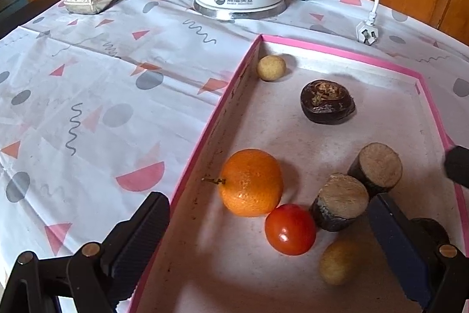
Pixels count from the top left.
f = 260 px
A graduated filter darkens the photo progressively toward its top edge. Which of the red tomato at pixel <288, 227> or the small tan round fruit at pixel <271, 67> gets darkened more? The small tan round fruit
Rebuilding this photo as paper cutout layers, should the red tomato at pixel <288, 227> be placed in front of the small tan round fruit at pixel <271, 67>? Yes
